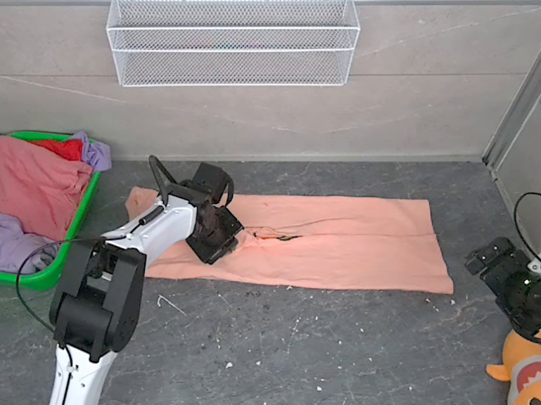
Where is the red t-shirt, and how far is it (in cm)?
(69, 149), 108.2 cm
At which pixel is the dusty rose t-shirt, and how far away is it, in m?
(44, 186), 1.060 m
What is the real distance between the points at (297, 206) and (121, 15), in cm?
53.3
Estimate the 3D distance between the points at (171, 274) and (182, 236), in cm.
26.3
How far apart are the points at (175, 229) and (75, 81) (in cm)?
52.3
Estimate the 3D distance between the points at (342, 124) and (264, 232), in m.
0.330
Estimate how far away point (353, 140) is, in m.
1.228
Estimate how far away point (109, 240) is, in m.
0.636
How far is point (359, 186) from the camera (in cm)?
118.2
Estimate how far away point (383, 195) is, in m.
1.169
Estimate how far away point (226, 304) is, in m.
0.988
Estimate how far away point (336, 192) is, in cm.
116.9
